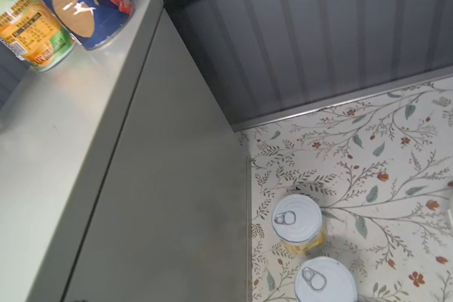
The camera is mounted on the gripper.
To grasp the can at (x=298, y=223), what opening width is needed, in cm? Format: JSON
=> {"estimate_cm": 7.1}
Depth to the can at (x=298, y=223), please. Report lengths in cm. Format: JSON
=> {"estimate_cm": 39.5}
